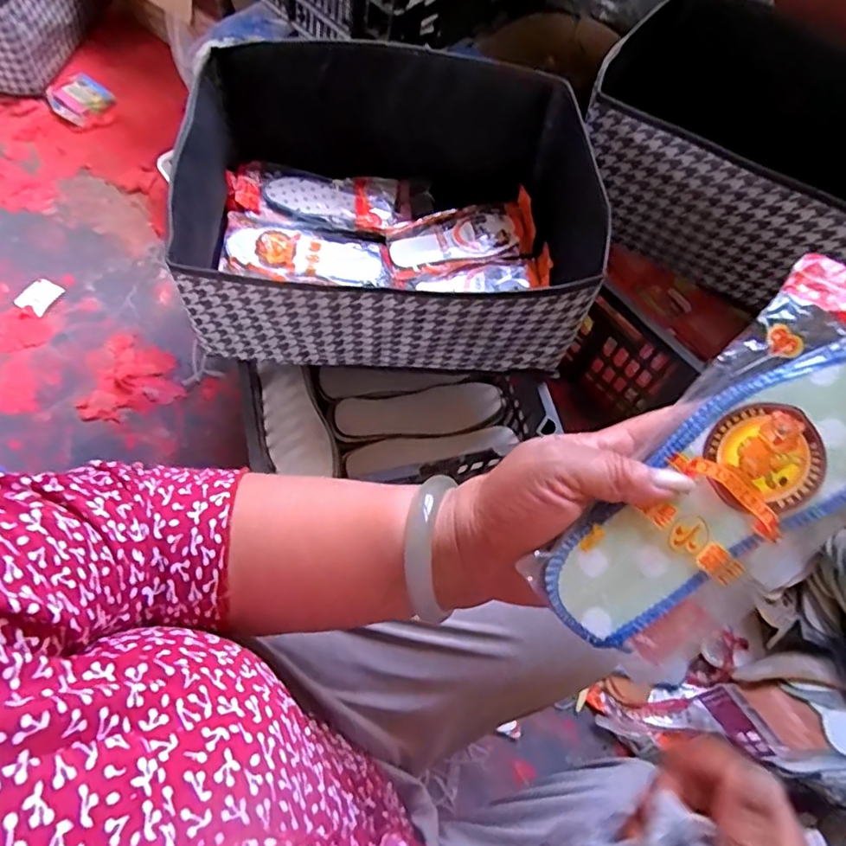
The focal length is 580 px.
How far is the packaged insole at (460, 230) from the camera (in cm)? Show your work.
Edges: (386, 249), (533, 219)
Physical size ≈ 19.4 cm
Apparent size = √((533 − 386)² + (249 − 219)²) = 150 px
Distance = focal length × physical size / apparent size = 580 × 19.4 / 150 = 75.0 cm
